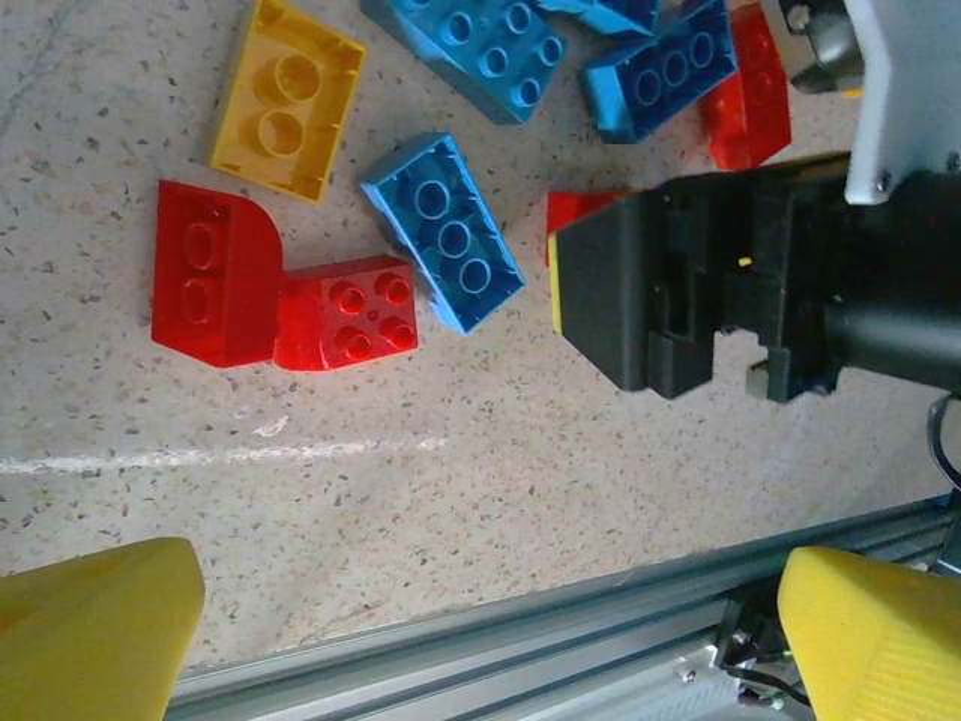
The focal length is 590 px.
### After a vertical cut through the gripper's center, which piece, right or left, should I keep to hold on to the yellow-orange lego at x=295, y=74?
Left

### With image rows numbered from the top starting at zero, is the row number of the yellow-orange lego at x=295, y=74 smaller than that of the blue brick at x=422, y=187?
Yes

